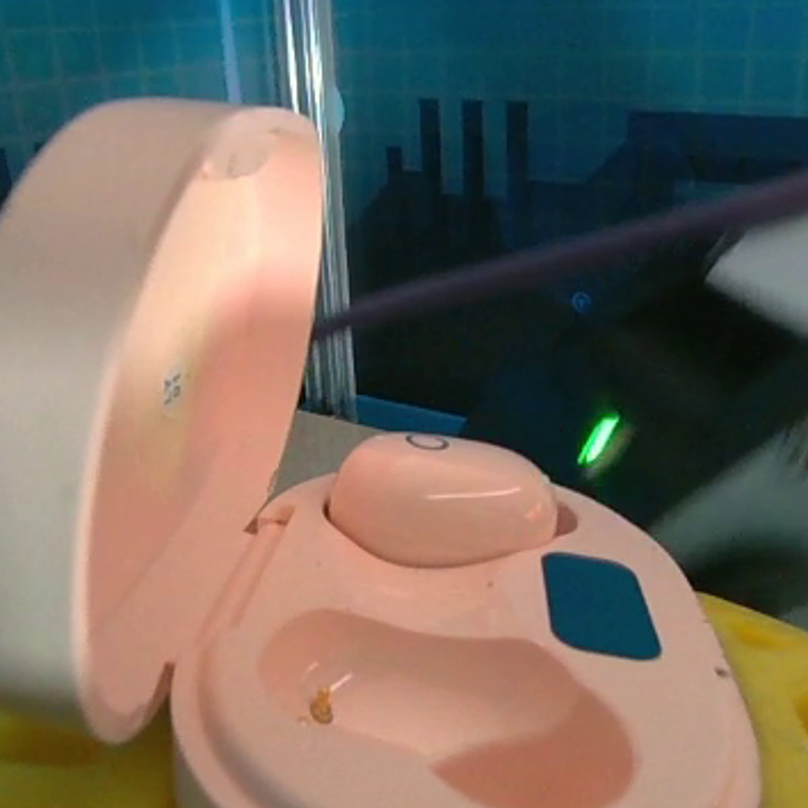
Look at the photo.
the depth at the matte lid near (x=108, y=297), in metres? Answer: Around 0.046 metres.
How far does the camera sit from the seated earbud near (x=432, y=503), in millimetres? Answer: The camera is 76 millimetres from the seated earbud near (x=432, y=503).
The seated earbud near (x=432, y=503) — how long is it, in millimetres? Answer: 20 millimetres or so.
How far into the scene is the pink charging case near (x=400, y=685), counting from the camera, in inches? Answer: Close to 2.4 inches.
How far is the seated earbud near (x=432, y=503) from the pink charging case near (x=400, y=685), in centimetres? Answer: I get 1.8 centimetres.
